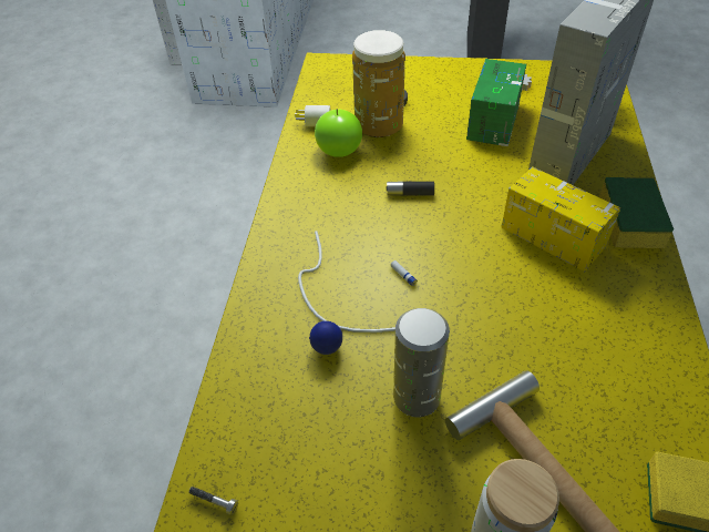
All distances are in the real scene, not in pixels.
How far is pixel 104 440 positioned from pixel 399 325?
110.7 centimetres

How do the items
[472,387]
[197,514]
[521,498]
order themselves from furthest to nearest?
1. [472,387]
2. [197,514]
3. [521,498]

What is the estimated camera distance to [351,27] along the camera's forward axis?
9.023 feet

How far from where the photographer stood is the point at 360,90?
990mm

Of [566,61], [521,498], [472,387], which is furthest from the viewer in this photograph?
[566,61]

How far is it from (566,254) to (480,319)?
0.157 meters

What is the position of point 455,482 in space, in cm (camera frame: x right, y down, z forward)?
(10.4, 22.2, 65.3)

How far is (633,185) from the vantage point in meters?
0.894

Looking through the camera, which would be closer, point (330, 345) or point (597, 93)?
point (330, 345)

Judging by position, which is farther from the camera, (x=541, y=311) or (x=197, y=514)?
(x=541, y=311)

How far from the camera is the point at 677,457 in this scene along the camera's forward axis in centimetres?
63.4

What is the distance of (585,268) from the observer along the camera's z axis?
0.834 metres

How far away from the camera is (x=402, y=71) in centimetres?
97.7

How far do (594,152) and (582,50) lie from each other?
24.9cm

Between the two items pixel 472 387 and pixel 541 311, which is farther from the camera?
pixel 541 311

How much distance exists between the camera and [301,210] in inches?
36.87

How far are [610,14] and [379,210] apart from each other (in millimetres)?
388

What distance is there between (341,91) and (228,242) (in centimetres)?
86.3

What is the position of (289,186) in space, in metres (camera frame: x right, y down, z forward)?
(-0.099, -0.121, 0.972)

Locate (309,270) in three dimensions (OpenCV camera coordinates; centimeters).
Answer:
(-6.0, 0.7, 85.0)

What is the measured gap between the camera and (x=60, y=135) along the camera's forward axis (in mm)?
2281

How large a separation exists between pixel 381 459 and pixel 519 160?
21.41 inches

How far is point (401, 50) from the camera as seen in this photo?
954 millimetres
